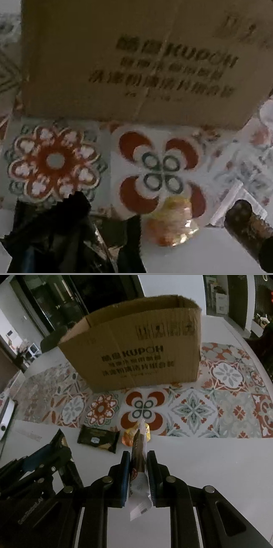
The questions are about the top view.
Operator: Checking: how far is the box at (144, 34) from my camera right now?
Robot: approximately 21.2 cm
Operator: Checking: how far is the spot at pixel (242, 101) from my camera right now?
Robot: approximately 28.6 cm
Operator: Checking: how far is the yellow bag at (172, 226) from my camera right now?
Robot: approximately 21.2 cm
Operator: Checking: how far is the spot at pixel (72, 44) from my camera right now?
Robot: approximately 20.7 cm
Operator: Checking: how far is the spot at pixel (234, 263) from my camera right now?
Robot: approximately 22.5 cm
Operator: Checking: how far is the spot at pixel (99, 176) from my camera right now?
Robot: approximately 24.2 cm
